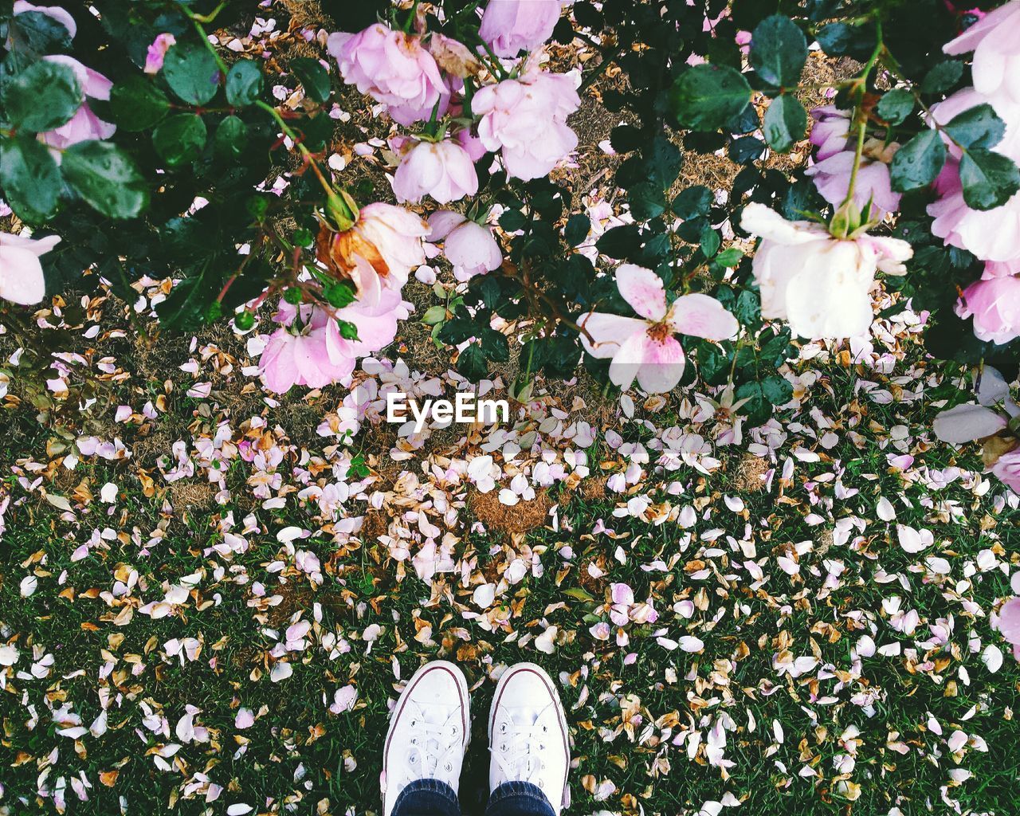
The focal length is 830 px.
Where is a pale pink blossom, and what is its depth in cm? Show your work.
Pixel: (818, 272)
Edge pixels: (740, 223), (869, 291)
Size in the image = sqrt((869 - 740)^2 + (291 - 223)^2) = 146 px
Real size ≈ 6.9 cm
Distance = focal length * real size / size in the image = 830 * 6.9 / 146 = 39.2 cm
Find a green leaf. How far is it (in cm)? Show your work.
Pixel: (105, 178)
Edge pixels: (68, 148), (144, 208)
Size in the image = sqrt((144 - 68)^2 + (208 - 148)^2) = 97 px
Real size ≈ 4.6 cm
Distance = focal length * real size / size in the image = 830 * 4.6 / 97 = 39.4 cm
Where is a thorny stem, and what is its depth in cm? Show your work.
Pixel: (859, 111)
Edge pixels: (845, 205), (877, 17)
Size in the image = sqrt((877 - 845)^2 + (205 - 17)^2) = 191 px
Real size ≈ 9.6 cm
Distance = focal length * real size / size in the image = 830 * 9.6 / 191 = 41.7 cm
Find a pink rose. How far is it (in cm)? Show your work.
Pixel: (651, 331)
Edge pixels: (586, 347), (728, 312)
Size in the image = sqrt((728 - 586)^2 + (347 - 312)^2) = 146 px
Real size ≈ 9.1 cm
Distance = focal length * real size / size in the image = 830 * 9.1 / 146 = 51.7 cm
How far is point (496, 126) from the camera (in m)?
0.49
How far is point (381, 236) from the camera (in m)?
0.45
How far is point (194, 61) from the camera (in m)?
0.42
